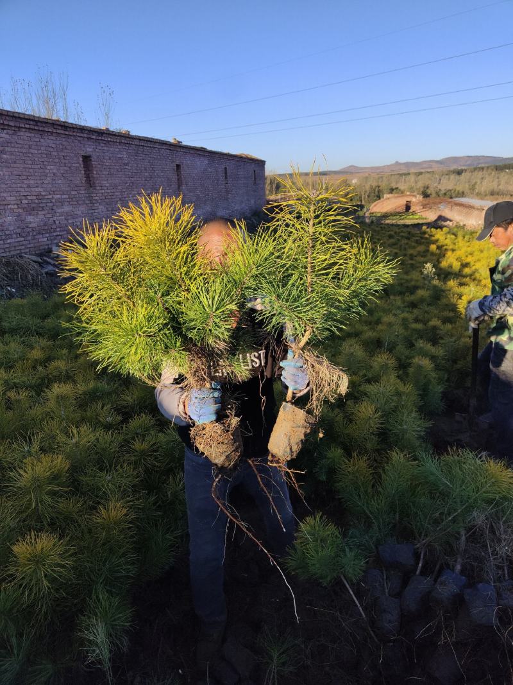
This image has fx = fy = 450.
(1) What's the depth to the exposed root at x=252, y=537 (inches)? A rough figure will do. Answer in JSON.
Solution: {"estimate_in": 60}
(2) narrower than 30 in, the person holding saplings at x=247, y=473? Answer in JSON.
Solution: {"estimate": true}
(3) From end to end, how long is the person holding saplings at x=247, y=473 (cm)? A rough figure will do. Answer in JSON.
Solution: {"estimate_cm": 182}
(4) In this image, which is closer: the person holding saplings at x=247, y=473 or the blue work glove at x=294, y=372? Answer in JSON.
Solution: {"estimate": "blue work glove"}
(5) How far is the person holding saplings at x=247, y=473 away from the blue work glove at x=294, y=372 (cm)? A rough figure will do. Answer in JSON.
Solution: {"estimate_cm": 68}
